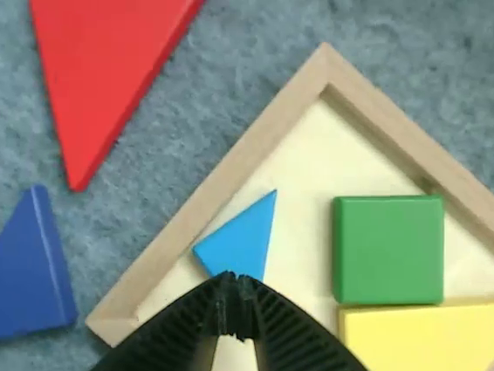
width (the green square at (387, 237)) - 3.6 cm
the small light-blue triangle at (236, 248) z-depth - 13.2 cm
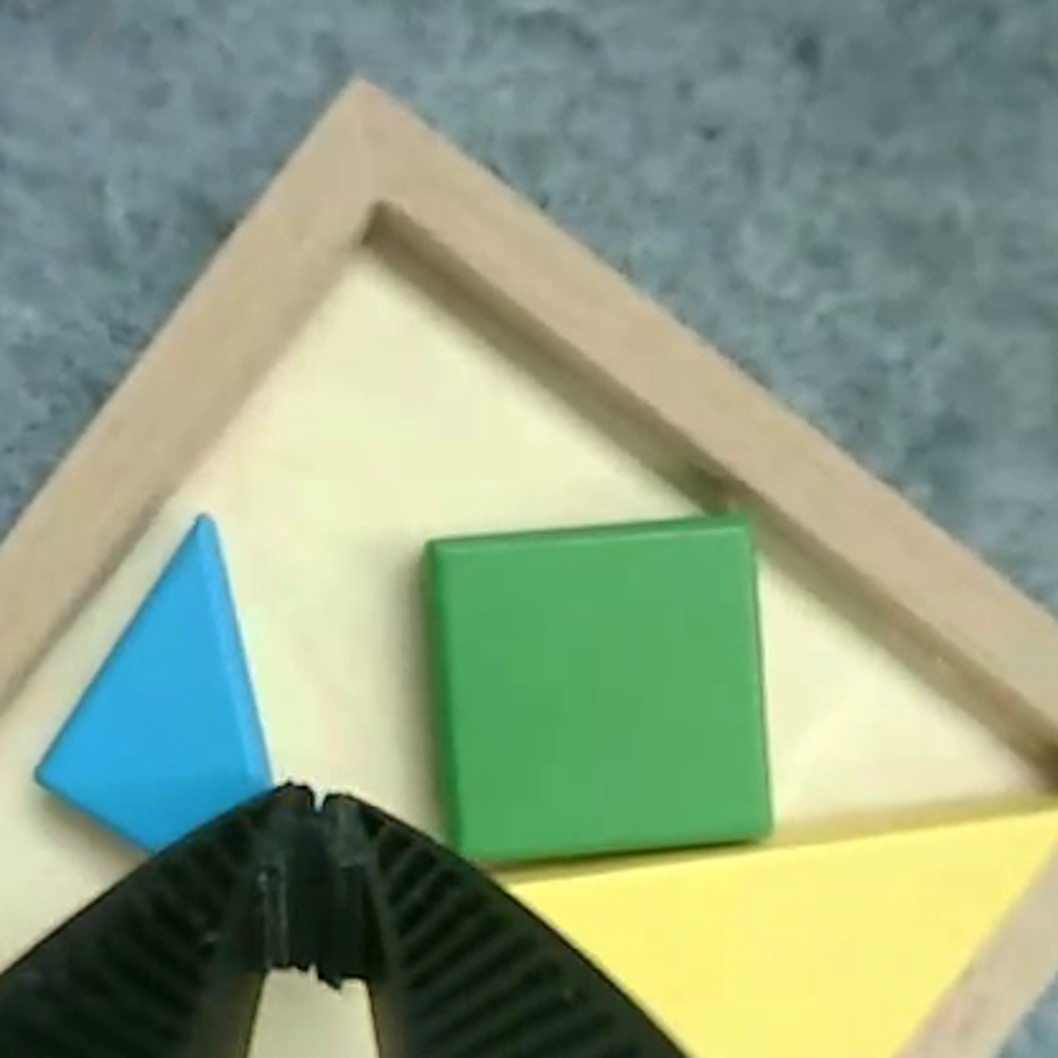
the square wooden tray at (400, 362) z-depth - 13.0 cm
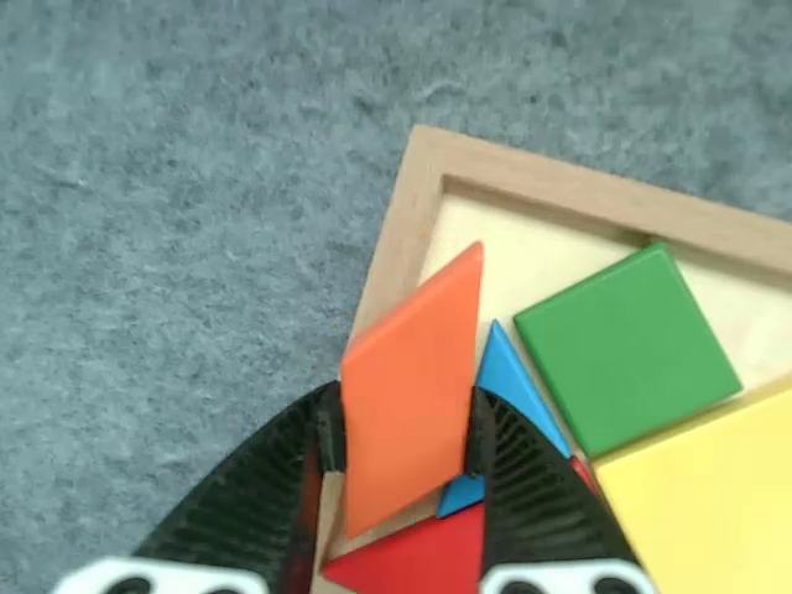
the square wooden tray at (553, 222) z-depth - 12.8 cm
